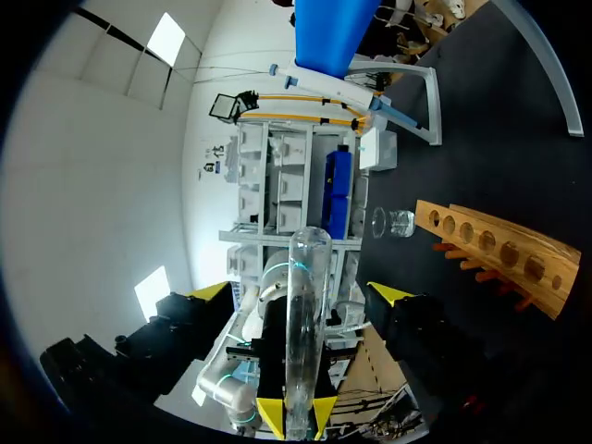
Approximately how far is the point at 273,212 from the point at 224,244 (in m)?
0.859

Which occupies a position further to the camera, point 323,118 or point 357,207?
point 357,207

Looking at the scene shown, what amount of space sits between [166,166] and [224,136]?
0.840 meters

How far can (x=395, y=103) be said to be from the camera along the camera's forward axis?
0.426 m

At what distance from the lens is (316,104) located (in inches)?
82.33

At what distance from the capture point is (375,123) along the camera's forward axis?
20.59 inches

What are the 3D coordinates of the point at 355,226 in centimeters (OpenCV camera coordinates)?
(63.3, 10.6, 216.6)

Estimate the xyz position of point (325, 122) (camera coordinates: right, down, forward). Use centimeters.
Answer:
(22.1, -83.1, 157.6)

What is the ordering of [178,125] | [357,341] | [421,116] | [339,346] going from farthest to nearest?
1. [339,346]
2. [357,341]
3. [178,125]
4. [421,116]

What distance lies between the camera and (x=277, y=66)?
21.0 cm

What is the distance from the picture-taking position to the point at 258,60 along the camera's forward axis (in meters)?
1.976

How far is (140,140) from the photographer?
1373 millimetres

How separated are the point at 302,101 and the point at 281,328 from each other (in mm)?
2439

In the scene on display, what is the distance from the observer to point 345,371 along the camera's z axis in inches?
98.43

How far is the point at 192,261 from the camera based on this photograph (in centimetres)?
257.2

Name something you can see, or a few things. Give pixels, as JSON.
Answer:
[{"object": "tube", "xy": [305, 351]}]

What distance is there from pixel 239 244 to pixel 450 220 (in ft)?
8.066

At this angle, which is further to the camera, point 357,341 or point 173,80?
point 357,341
